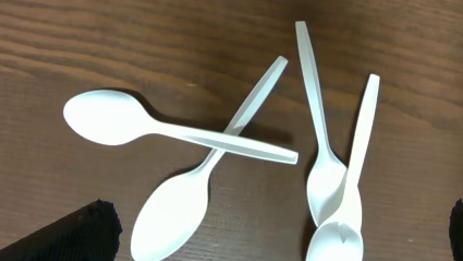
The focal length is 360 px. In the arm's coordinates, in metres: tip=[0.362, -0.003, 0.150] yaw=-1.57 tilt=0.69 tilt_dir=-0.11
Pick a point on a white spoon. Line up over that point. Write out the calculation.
White spoon: at (172, 213)
Going straight down, the gripper lands at: (257, 194)
Gap right in the image ~ -0.055 m
Gap up in the image ~ -0.012 m
Image right, in the arm's axes = (cos(yaw), sin(yaw)) = (cos(-1.57), sin(-1.57)) = (0.001, -1.000)
Image up, in the arm's axes = (-sin(yaw), cos(yaw)) = (1.000, 0.001)
Move = gap right * image right + gap up * image up = -0.055 * (0.001, -1.000) + (-0.012) * (1.000, 0.001) = (-0.012, 0.055) m
Goal = tip + move = (0.362, -0.003) + (-0.012, 0.055) = (0.350, 0.052) m
Length of the move = sqrt((-0.012)**2 + 0.055**2) = 0.056 m
Lined up before the move (within 0.02 m)? 0.056 >= 0.02, so no
